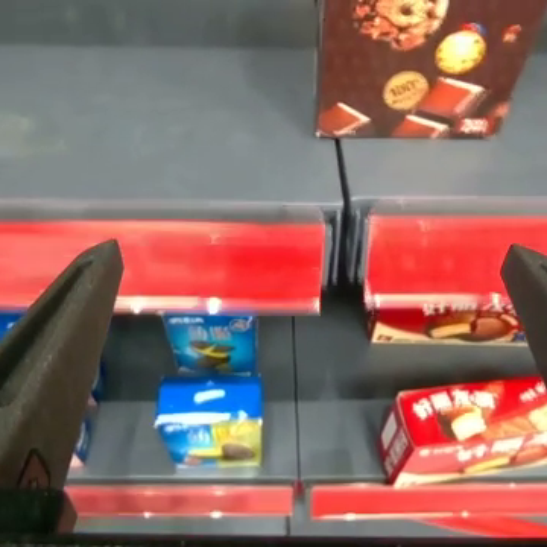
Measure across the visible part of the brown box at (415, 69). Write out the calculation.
True size: about 9.0 cm
Edges: (318, 69), (521, 69)
Apparent size = 521 - 318 = 203 px
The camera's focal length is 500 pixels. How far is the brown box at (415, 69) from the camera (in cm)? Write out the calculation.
Distance = focal length * true size / apparent size = 500 * 9.0 / 203 = 22.2 cm
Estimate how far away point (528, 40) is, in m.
0.207
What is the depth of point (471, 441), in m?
0.475
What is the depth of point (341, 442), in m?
0.570
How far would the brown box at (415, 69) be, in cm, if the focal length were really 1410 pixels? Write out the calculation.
Distance = focal length * true size / apparent size = 1410 * 9.0 / 203 = 62.5 cm
